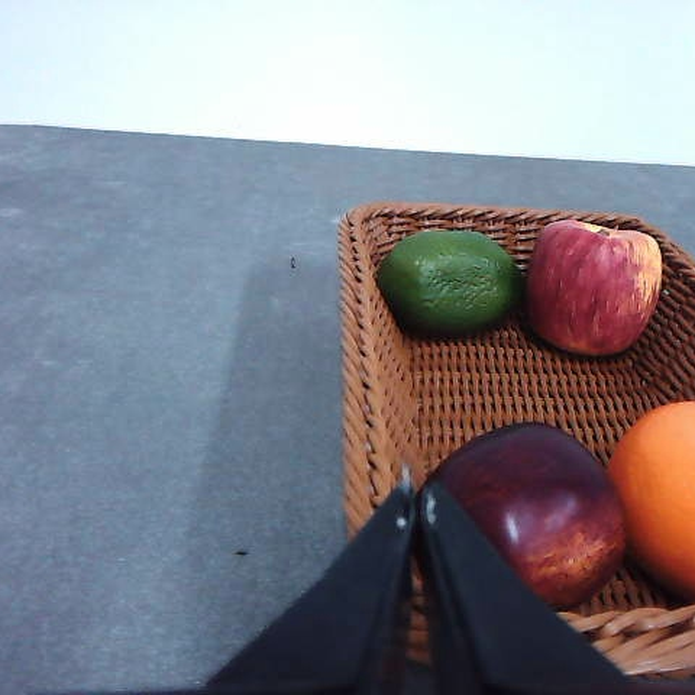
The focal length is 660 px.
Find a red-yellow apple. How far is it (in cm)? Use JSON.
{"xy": [594, 275], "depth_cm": 33.1}
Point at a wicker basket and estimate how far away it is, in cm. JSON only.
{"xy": [420, 397], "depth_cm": 33.0}
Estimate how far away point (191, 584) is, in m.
0.24
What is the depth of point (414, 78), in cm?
67.8
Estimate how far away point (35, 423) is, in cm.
30.4
